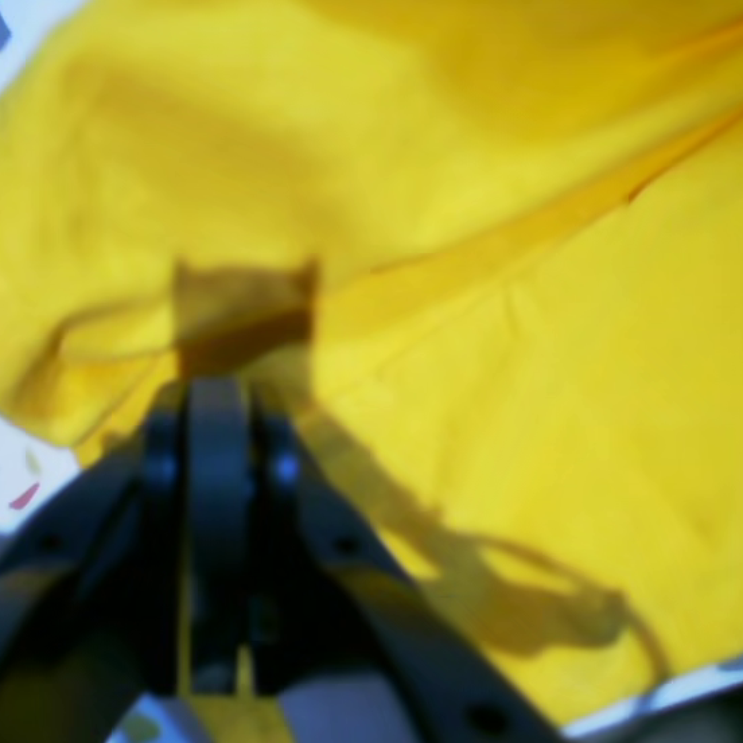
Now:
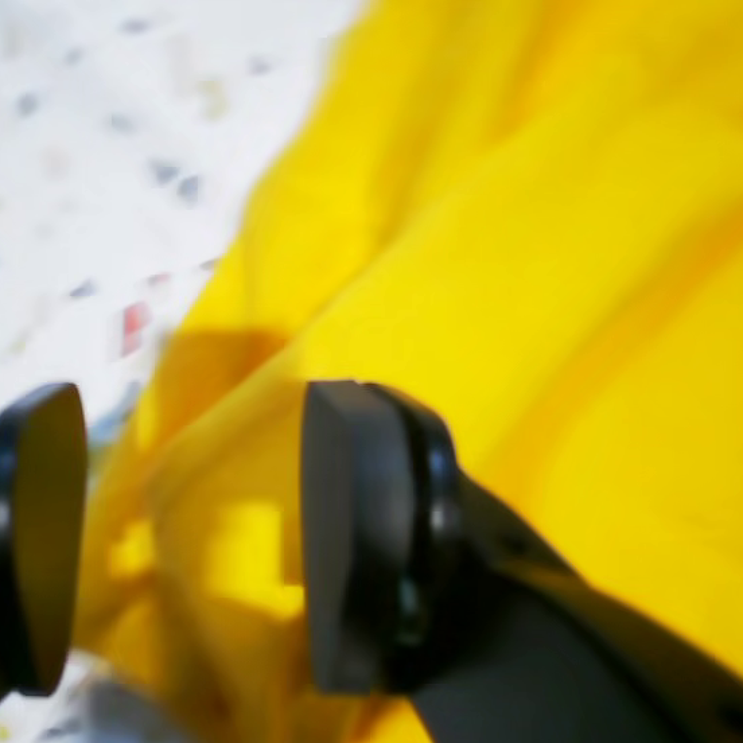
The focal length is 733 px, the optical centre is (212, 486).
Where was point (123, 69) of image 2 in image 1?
out of view
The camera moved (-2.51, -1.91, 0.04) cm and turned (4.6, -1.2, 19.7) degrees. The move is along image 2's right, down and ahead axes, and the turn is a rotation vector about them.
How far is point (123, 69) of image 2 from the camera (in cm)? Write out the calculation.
Same point in image 1: out of view, so can't triangulate
Depth by eye ≈ 20.4 cm
